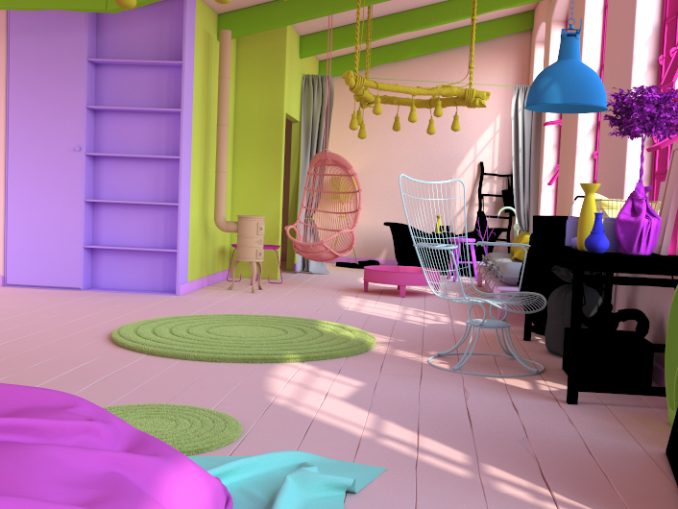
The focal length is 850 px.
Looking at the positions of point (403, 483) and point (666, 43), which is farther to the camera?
point (666, 43)

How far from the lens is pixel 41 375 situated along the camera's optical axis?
475cm

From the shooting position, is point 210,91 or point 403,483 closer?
point 403,483

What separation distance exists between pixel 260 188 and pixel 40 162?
2876 millimetres

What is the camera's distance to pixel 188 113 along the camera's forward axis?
8.74m

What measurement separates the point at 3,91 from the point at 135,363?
4.76m

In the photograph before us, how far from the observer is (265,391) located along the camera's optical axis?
4581 millimetres

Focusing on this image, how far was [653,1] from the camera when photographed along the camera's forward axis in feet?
21.0

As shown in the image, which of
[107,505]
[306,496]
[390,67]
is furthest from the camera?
[390,67]

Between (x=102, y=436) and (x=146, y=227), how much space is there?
6641 mm

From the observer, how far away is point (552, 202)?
11.4 metres

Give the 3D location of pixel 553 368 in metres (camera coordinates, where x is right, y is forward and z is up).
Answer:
(1.41, 5.57, -0.75)

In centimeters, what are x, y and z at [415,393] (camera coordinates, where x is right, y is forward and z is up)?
(42, 468, -77)

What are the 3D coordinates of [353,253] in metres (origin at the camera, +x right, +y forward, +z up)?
(0.25, 13.94, 0.02)

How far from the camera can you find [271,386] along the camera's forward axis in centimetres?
470

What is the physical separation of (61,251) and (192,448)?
5.83 m

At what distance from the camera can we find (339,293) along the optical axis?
955 cm

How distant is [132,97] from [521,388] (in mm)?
5601

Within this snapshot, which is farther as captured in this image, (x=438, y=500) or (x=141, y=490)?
(x=438, y=500)

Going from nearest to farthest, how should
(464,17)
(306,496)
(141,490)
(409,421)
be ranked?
(141,490)
(306,496)
(409,421)
(464,17)

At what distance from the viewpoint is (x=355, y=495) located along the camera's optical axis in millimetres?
3021

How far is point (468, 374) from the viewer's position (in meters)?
5.25

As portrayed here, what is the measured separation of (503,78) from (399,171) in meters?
2.22
